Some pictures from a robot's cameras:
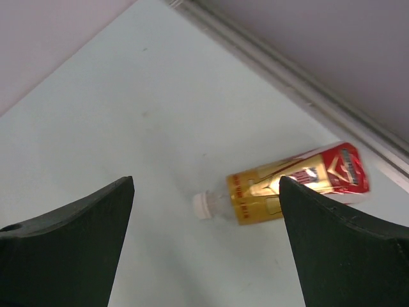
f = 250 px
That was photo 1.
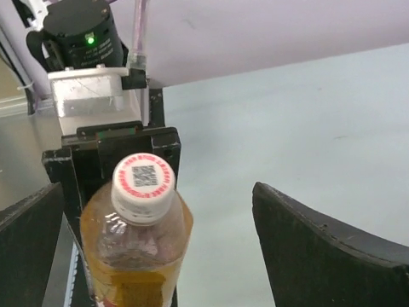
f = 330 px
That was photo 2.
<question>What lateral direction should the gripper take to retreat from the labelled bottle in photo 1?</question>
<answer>Left.</answer>
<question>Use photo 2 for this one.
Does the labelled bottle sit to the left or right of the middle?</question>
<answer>Left.</answer>
